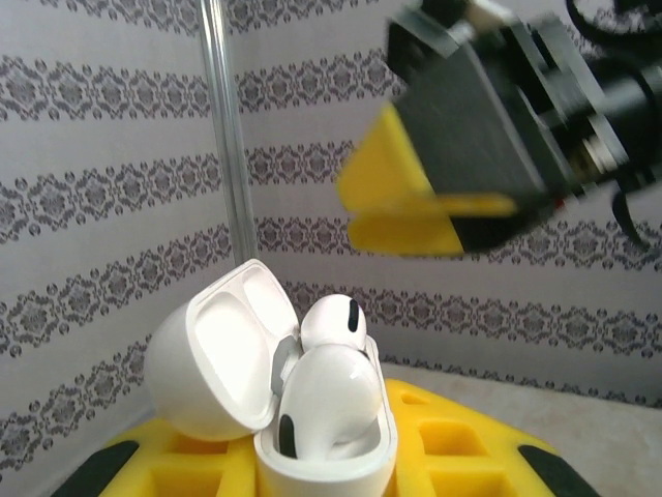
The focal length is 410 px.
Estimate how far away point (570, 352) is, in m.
0.62
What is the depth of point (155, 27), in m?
0.64
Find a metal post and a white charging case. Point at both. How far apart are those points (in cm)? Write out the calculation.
Metal post: pixel (222, 136), depth ≈ 76.4 cm
White charging case: pixel (322, 478), depth ≈ 5.3 cm
Difference in the image plane ≈ 31.2 cm
Depth difference = 76.4 − 5.3 = 71.1 cm
Straight-line distance = √(difference in the image plane² + depth difference²) = √(31.2² + 71.1²) = 77.6 cm
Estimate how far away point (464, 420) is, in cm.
6.8
